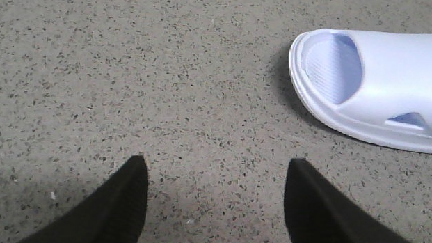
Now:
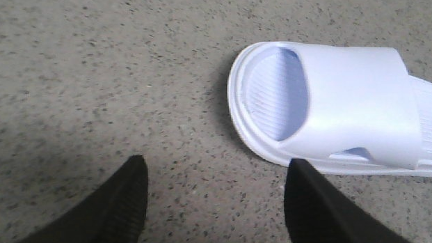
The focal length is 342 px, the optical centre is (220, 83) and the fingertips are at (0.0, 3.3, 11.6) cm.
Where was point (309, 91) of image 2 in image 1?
[362, 64]
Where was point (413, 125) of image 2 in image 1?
out of view
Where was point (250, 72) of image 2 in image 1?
[308, 49]
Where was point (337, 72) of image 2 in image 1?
[388, 50]
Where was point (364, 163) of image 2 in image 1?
[420, 134]
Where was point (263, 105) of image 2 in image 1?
[320, 78]
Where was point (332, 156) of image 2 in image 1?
[388, 122]
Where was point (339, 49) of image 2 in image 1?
[391, 35]
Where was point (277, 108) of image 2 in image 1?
[334, 81]
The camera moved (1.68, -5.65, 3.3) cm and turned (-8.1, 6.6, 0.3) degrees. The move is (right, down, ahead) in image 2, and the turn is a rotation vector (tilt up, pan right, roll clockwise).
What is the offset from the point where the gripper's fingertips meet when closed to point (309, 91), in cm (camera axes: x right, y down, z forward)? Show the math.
Same point in image 1: (362, 64)
Lens distortion: small
Without the rotation = (362, 64) rotated by (8.1, -6.6, -0.3) degrees = (320, 16)
Parallax in y = 16 - 91 = -75 px
Pixels from centre = 16 - 83 = -67 px
Depth = (focal length · move down - pixels from centre · move ahead) / parallax = (342 · (-5.65) - (-67) · 3.3) / (-75) = (-1932.3 - (-221.1)) / (-75) = -1711.2 / (-75) = 22.8 cm
Right of the camera = (x - centre x) · depth / focal length = (309 - 220) · 22.8 / 342 = 5.9 cm
Down from the camera = (y - centre y) · depth / focal length = (91 - 83) · 22.8 / 342 = 0.5 cm
Offset = (right, down, depth) - fingertips = (5.9, 0.5, 22.8) - (0.0, 3.3, 11.6) = (5.9, -2.8, 11.2) cm
Between the fingers? no
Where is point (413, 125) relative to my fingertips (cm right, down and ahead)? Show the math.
Same point in image 1: out of view, so can't triangulate
Depth by eye ≈ 23.1 cm
Right of the camera = (x - centre x) · depth / focal length = (413 - 220) · 23.1 / 342 = 13.0 cm
Down from the camera = (y - centre y) · depth / focal length = (125 - 83) · 23.1 / 342 = 2.8 cm
Offset = (right, down, depth) - fingertips = (13.0, 2.8, 23.1) - (0.0, 3.3, 11.6) = (13.0, -0.5, 11.5) cm
Between the fingers? no
